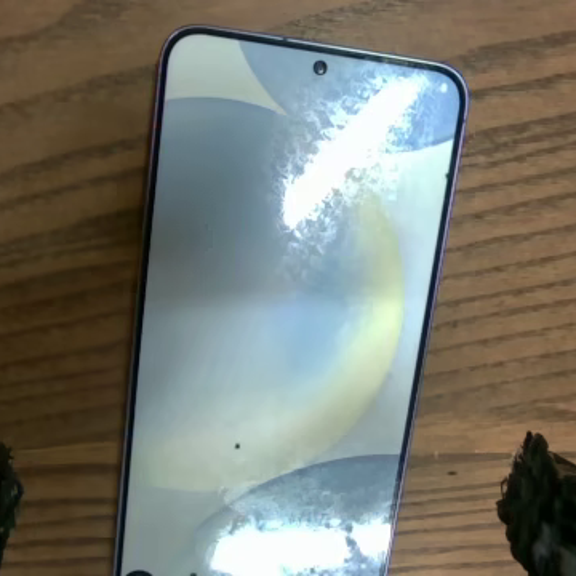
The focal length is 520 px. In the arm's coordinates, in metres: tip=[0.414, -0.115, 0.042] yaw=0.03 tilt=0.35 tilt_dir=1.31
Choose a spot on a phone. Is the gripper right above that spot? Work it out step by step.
Phone: at (308, 130)
Where the gripper would land: (250, 394)
Gap right in the image ≈ 0.014 m
Gap up in the image ≈ 0.069 m
Image right, in the arm's axes = (cos(yaw), sin(yaw)) = (cos(0.03), sin(0.03)) = (1.000, 0.030)
Image up, in the arm's axes = (-sin(yaw), cos(yaw)) = (-0.030, 1.000)
Move = gap right × image right + gap up × image up = 0.014 × (1.000, 0.030) + 0.069 × (-0.030, 1.000) = (0.012, 0.069) m
Target = tip + move = (0.414, -0.115) + (0.012, 0.069) = (0.426, -0.046) m
Length of the move = √(0.012² + 0.069²) = 0.070 m
Lined up (within 0.02 m)? 0.070 ≥ 0.02, so no
